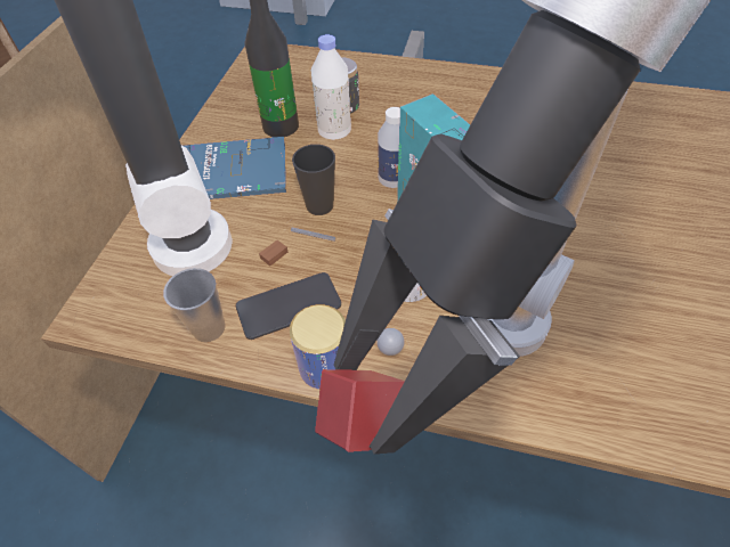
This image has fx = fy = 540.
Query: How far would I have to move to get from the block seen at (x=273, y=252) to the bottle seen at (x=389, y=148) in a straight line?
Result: approx 10.5 inches
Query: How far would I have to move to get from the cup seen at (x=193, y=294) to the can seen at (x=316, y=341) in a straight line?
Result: approx 9.1 inches
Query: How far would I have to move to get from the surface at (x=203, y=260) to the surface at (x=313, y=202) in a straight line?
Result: approx 8.2 inches
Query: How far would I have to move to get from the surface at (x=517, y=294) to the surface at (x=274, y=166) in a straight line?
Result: approx 32.9 inches
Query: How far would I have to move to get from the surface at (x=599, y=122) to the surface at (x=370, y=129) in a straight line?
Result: approx 36.1 inches
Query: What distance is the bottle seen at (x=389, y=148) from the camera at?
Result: 36.7 inches or so.
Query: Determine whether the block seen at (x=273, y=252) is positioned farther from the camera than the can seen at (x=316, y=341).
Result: yes
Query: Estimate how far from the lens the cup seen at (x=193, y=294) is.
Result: The cup seen at (x=193, y=294) sits about 31.4 inches away.
